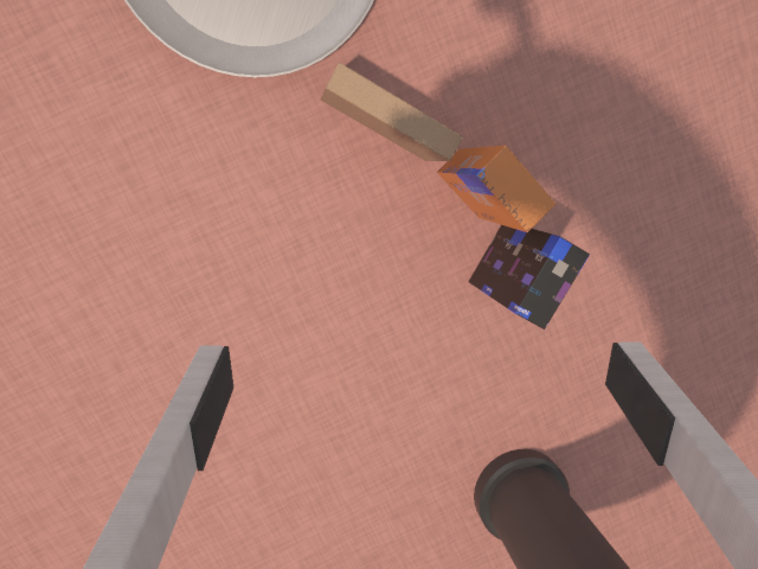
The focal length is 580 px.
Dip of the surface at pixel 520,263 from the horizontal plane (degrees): 90 degrees
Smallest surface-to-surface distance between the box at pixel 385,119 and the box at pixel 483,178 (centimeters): 1.3 centimeters
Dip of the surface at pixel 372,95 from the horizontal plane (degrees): 0 degrees
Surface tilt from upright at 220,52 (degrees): 67 degrees
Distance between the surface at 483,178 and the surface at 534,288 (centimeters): 8.5 centimeters
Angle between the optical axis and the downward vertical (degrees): 15 degrees
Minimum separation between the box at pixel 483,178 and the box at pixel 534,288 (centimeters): 1.8 centimeters
